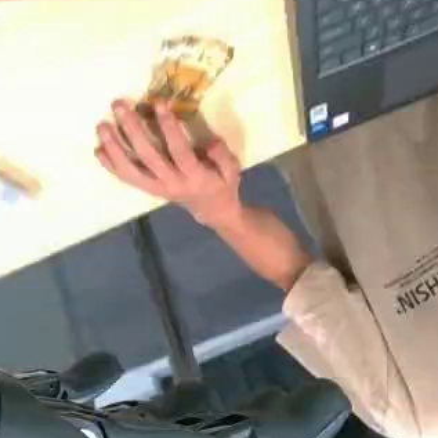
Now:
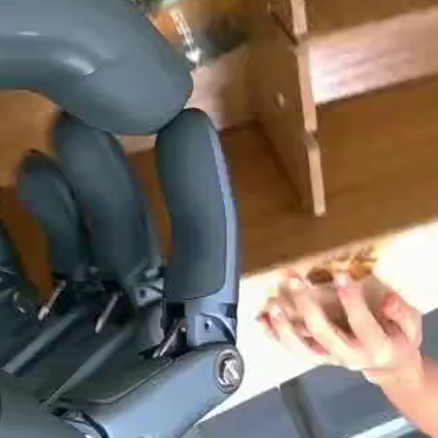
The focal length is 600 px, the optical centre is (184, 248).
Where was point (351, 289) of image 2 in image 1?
[174, 127]
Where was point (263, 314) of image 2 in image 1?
[100, 146]
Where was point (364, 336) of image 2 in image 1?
[183, 172]
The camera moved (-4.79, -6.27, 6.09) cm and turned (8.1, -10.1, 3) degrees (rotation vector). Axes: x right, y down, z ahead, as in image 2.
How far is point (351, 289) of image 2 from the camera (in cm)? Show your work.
In image 1: (174, 127)
Lens distortion: small
Without the rotation = (174, 127) rotated by (-8.1, 10.1, -3) degrees = (276, 211)
Parallax in y = 211 - 289 = -78 px
Pixels from centre = 211 - 248 = -37 px
Depth = (focal length · move down - pixels from centre · move ahead) / parallax = (600 · (-6.27) - (-37) · 6.09) / (-78) = (-3762 - (-225.33)) / (-78) = -3536.67 / (-78) = 45.3 cm
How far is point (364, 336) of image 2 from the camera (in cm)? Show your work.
In image 1: (183, 172)
Lens distortion: small
Without the rotation = (183, 172) rotated by (-8.1, 10.1, -3) degrees = (288, 254)
Parallax in y = 254 - 336 = -82 px
Pixels from centre = 254 - 248 = 6 px
Depth = (focal length · move down - pixels from centre · move ahead) / parallax = (600 · (-6.27) - 6 · 6.09) / (-82) = (-3762 - 36.54) / (-82) = -3798.54 / (-82) = 46.3 cm
